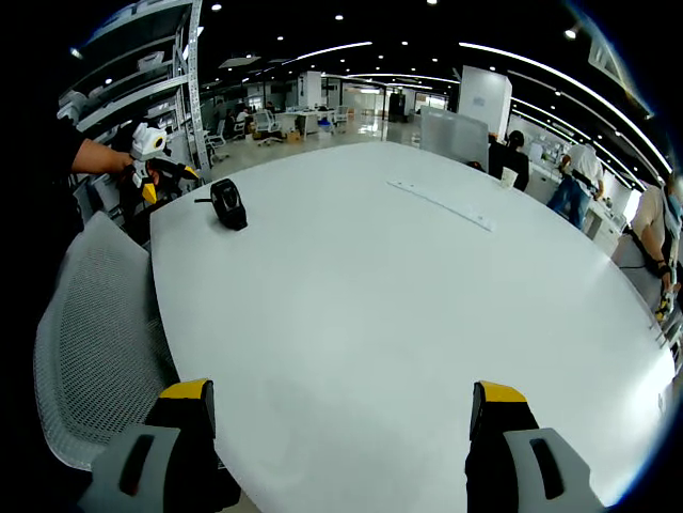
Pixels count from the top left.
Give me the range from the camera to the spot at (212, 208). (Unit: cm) 43.7 cm
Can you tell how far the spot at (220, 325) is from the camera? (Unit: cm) 23.5 cm
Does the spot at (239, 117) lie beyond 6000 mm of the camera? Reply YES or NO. NO
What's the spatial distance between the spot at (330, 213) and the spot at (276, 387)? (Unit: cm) 31.1 cm
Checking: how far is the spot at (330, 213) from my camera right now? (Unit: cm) 40.8 cm
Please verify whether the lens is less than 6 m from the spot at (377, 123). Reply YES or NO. YES
